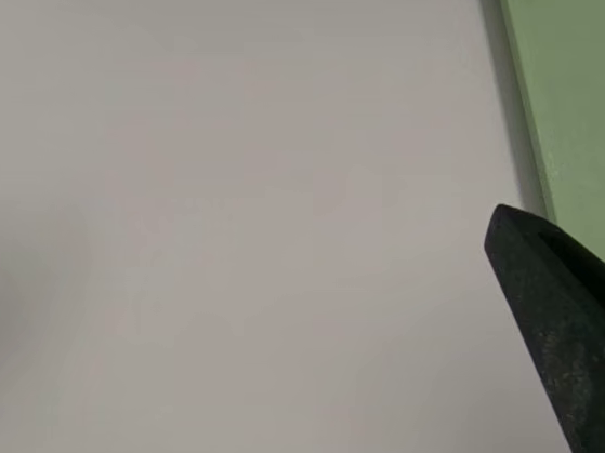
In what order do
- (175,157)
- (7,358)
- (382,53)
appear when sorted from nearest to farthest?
(7,358), (175,157), (382,53)

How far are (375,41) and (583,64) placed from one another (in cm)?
11.1

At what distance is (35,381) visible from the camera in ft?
1.073

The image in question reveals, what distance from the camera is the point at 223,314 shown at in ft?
1.144

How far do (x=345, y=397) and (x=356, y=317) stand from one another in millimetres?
40

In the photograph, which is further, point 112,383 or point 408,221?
point 408,221

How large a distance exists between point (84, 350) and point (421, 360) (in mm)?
166

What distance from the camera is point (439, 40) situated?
0.405 meters

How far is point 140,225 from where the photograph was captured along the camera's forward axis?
35.6 centimetres

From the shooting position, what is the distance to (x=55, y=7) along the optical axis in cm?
38.3

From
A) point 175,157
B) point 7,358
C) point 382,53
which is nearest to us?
point 7,358

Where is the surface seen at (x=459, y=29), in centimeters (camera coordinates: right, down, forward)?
(8.3, -10.8, 40.8)

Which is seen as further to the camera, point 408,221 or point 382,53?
point 382,53

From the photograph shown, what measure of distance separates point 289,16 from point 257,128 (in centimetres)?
7.0

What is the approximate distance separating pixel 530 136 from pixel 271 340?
0.576 ft

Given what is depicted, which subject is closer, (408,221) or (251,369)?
(251,369)

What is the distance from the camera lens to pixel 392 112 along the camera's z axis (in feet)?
1.279

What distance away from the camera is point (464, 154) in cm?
38.8

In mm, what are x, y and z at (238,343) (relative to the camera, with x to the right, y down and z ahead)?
(-32, 58, 346)

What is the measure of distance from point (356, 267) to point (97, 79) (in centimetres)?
17.3

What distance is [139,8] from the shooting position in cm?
38.9

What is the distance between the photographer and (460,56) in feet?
1.325

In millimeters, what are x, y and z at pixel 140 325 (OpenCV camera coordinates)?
(-82, 50, 342)
